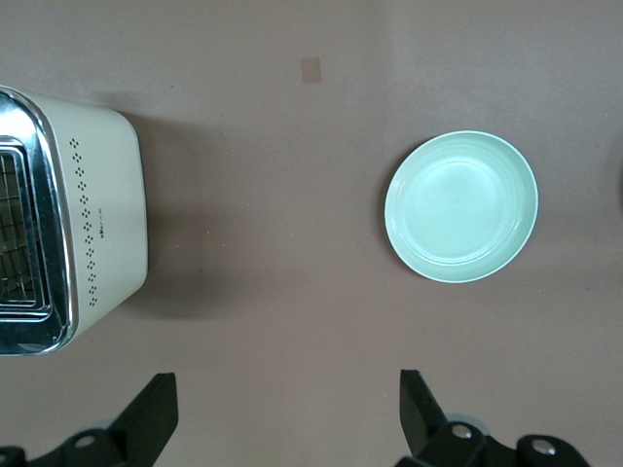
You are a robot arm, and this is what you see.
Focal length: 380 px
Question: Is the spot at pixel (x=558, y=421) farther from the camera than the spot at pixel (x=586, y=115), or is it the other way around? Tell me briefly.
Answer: Looks like the spot at pixel (x=558, y=421).

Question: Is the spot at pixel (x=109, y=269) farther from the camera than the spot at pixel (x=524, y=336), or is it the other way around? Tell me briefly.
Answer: Looks like the spot at pixel (x=524, y=336).

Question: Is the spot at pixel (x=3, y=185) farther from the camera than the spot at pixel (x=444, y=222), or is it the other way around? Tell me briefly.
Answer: Looks like the spot at pixel (x=444, y=222).

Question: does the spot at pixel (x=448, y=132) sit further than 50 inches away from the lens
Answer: No.

